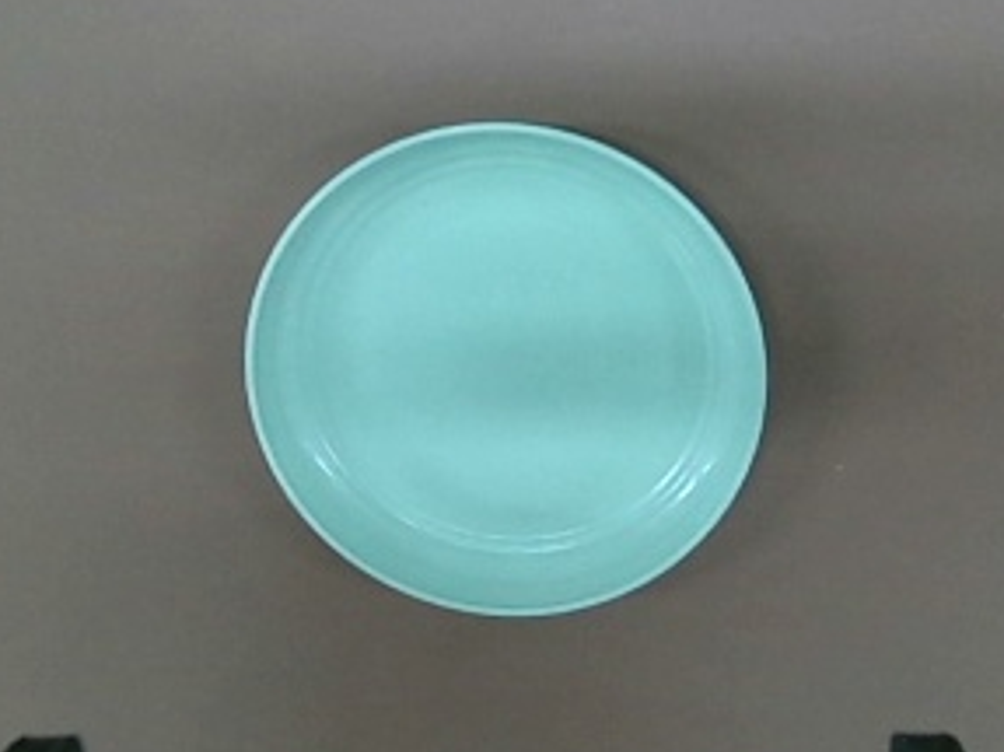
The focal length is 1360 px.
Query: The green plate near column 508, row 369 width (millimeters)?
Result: 197
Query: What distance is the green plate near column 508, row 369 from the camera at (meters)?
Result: 0.530
